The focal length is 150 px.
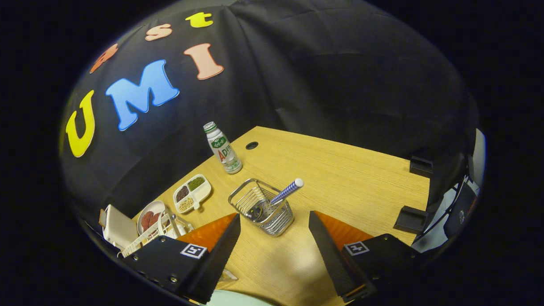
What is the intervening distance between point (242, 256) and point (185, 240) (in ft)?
0.700

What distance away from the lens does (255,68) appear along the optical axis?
767mm

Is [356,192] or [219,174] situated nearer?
[356,192]

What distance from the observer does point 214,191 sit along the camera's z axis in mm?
418

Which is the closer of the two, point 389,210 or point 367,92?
point 389,210

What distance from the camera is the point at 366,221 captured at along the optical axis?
207 millimetres

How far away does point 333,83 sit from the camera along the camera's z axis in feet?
2.017

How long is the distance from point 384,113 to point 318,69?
42.5cm

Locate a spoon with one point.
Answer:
(287, 190)

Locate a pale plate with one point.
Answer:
[242, 303]

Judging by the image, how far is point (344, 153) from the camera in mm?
402

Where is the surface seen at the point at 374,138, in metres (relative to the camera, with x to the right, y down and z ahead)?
(0.577, -0.100, 0.668)

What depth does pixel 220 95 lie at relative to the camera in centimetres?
72.3

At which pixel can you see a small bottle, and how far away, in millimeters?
(222, 148), 408 millimeters

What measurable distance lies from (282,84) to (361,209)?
81.4 cm

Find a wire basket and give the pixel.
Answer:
(263, 206)

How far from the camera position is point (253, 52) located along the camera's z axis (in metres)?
0.695

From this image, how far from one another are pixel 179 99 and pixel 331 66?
2.542 feet

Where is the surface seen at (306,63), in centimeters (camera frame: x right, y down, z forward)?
(17.7, -54.4, 61.3)

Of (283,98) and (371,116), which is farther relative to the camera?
(283,98)

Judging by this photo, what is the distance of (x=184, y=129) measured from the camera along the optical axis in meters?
0.627

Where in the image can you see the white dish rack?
[153, 232]
